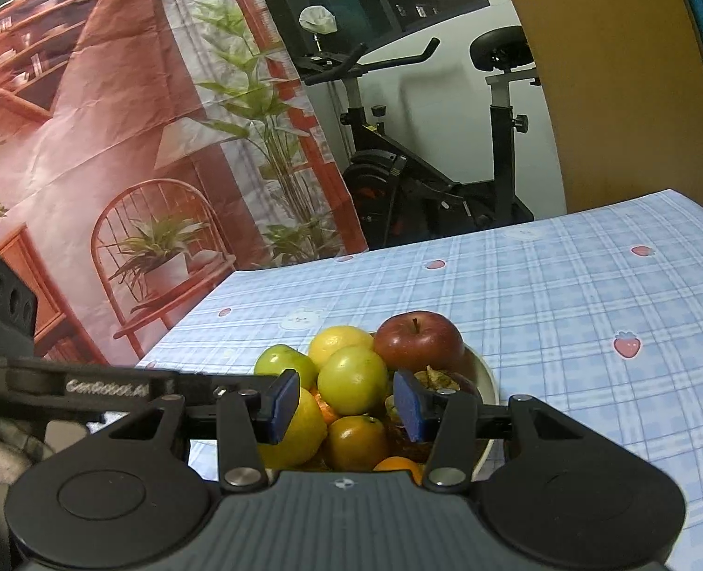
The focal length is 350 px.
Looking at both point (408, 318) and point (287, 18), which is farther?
point (287, 18)

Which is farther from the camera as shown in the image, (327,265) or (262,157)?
(262,157)

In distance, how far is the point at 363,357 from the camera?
0.714 ft

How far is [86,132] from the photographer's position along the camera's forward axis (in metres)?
0.690

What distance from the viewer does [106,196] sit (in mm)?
765

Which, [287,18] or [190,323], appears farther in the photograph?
[287,18]

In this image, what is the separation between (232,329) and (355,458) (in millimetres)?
332

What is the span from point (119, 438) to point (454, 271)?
39.2cm

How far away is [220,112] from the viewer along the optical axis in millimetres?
944

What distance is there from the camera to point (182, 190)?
91.5 centimetres

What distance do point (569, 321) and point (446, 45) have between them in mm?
1205

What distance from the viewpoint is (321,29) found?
1.357 m

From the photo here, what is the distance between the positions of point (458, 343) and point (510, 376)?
5.2 centimetres

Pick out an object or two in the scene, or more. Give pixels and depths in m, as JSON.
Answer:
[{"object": "green fruit", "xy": [351, 386], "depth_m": 0.208}, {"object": "printed backdrop", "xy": [113, 169], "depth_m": 0.767}, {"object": "exercise bike", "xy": [427, 172], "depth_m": 1.128}, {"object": "orange", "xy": [356, 440], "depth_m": 0.192}]

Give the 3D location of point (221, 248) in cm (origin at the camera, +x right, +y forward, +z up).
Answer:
(-40.4, 102.5, 11.6)

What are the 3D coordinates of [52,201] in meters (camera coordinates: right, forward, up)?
(-0.807, 0.660, 0.234)

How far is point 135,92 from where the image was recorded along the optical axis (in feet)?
2.486

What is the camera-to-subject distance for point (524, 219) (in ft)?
3.288
